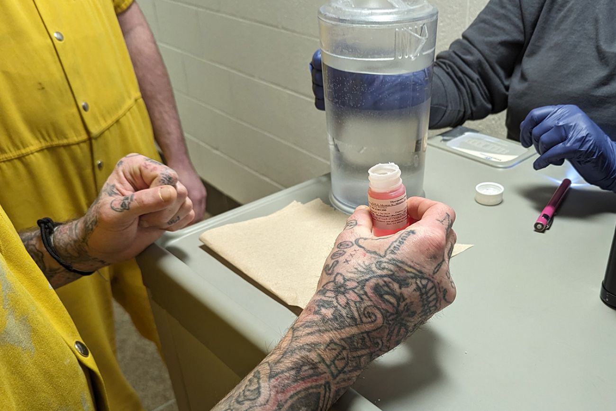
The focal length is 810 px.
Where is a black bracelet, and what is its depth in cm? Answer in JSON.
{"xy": [49, 247], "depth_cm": 80.3}
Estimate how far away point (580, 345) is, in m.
0.637
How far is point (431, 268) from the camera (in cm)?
60.8
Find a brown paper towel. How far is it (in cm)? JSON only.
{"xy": [284, 248], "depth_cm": 76.3}
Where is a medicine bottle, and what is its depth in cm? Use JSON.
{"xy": [387, 199], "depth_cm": 64.1}
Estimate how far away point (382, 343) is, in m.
0.610
